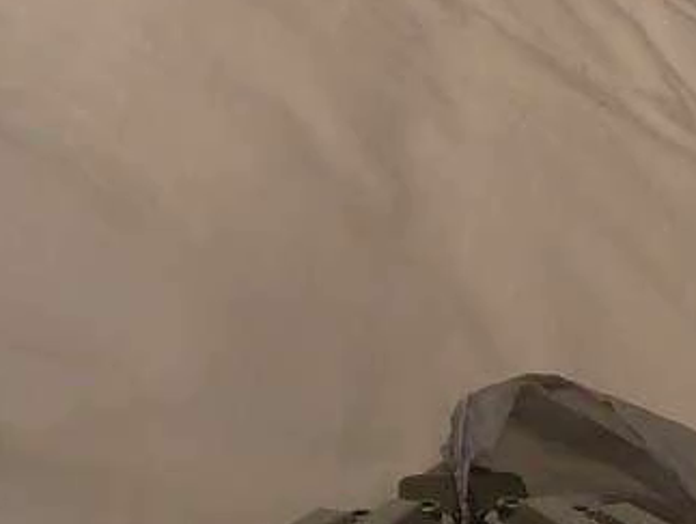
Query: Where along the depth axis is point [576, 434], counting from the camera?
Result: approx. 9.4 in
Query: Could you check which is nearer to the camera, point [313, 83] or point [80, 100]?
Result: point [80, 100]
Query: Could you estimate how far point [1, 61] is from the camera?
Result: approx. 10.8 in
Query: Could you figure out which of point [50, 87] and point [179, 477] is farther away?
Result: point [50, 87]
